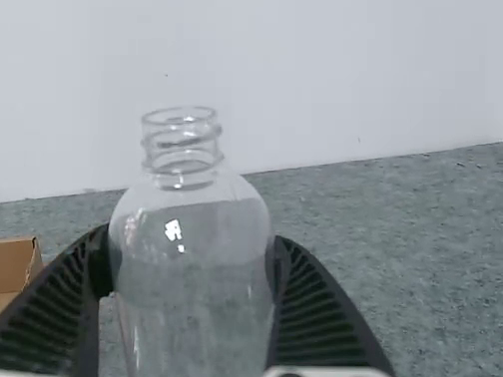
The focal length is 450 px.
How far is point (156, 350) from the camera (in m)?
0.118
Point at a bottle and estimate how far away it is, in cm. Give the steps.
Pixel: (198, 259)
Edges: (110, 248), (271, 248)
Size in pixels = 271 - 110 = 161 px
True size ≈ 4.3 cm
Depth = focal length * true size / size in pixels = 450 * 4.3 / 161 = 12.0 cm
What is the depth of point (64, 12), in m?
0.450
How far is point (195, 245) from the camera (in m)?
0.112
